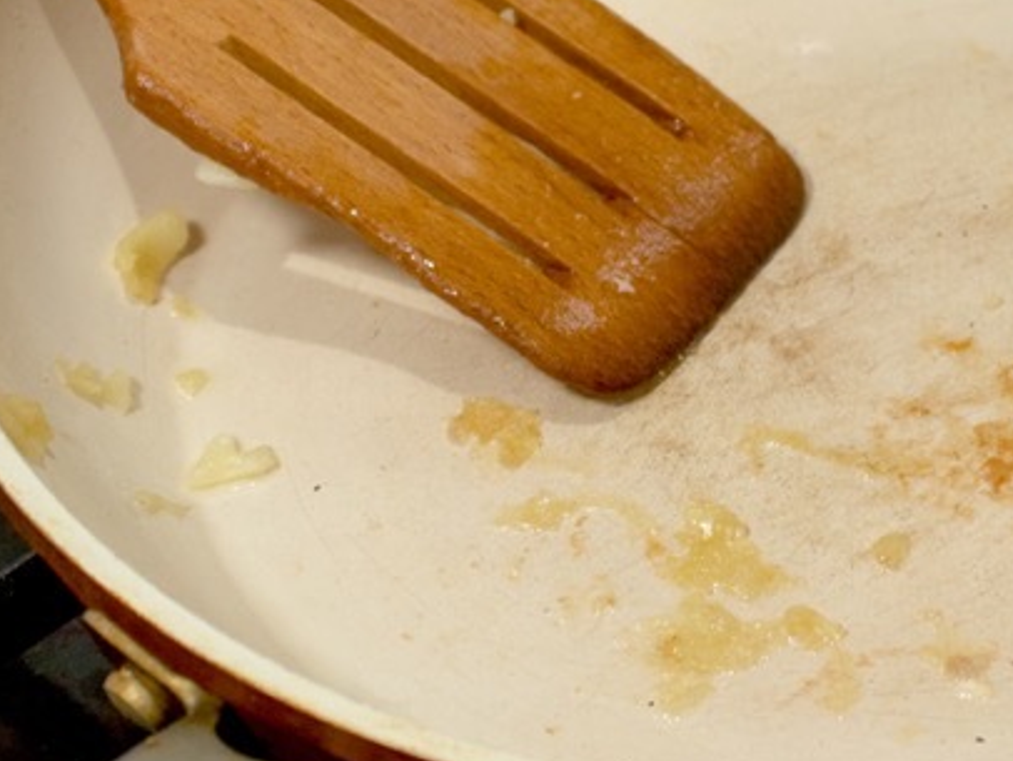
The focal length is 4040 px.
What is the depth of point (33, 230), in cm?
56.7
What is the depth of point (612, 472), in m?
0.554
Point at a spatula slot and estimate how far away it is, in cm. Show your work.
Location: (400, 160)
Opposite edges: (225, 41), (572, 280)
Apparent size = sqrt((572 - 225)^2 + (280 - 41)^2) = 421 px
Real size ≈ 5.7 cm
Distance = focal length * real size / apparent size = 4040 * 5.7 / 421 = 54.7 cm
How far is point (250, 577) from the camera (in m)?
0.542
